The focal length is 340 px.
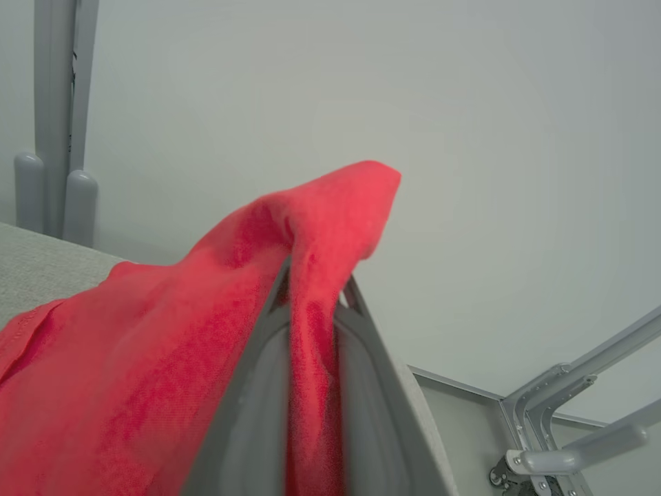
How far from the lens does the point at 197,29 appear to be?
1.215 ft

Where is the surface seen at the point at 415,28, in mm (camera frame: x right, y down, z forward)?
(98, -253, 384)

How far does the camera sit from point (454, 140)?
472mm

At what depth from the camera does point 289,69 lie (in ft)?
1.323

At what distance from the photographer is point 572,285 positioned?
0.639 metres

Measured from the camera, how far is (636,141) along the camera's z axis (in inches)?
18.76

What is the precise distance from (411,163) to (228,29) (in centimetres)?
29.0

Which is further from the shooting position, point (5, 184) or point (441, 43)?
point (5, 184)

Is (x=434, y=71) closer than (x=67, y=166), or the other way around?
(x=434, y=71)

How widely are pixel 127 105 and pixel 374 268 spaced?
1.473 ft

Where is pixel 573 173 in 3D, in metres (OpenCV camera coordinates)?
(0.365, -0.112, 0.509)

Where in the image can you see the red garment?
[142, 359]

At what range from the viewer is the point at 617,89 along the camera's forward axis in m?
0.431

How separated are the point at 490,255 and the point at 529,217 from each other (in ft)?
0.300

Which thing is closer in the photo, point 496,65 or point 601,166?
point 496,65

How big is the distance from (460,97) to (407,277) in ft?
1.041

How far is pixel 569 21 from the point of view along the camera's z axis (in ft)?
1.258

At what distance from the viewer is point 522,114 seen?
0.451 meters
